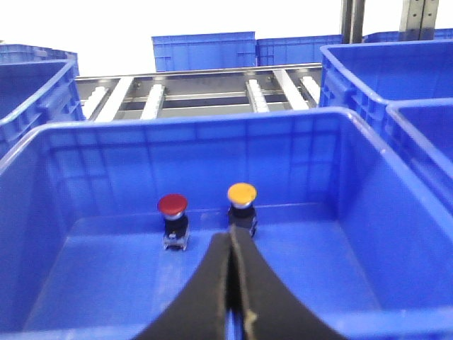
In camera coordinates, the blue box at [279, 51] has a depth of 185.1 cm.
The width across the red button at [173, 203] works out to 3.8 cm.
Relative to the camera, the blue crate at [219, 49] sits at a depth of 147.9 cm.
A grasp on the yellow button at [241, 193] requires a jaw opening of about 3.8 cm.
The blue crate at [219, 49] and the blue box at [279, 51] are 49.7 cm apart.
